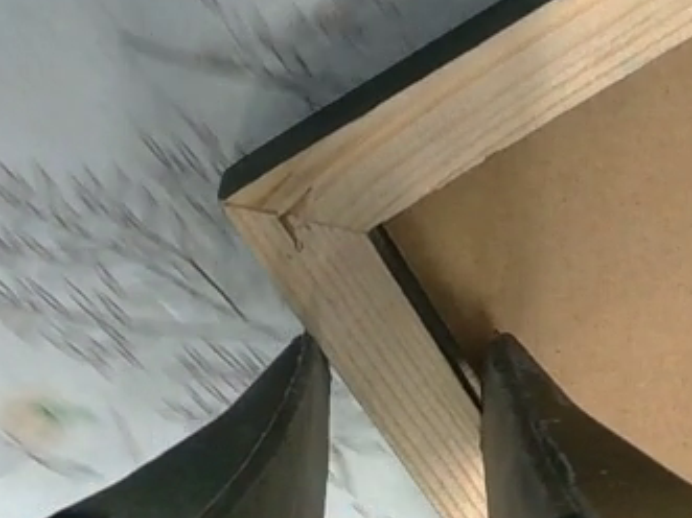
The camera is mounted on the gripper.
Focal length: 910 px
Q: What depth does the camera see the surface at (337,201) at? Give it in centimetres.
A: Approx. 13.6 centimetres.
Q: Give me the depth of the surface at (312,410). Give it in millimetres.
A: Approx. 123 millimetres.
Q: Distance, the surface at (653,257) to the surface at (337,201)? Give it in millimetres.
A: Approx. 58 millimetres.
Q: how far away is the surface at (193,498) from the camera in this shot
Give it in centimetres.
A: Approx. 8.2 centimetres.
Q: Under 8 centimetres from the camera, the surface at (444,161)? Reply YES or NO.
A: NO.
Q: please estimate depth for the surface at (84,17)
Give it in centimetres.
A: Approx. 13.8 centimetres.
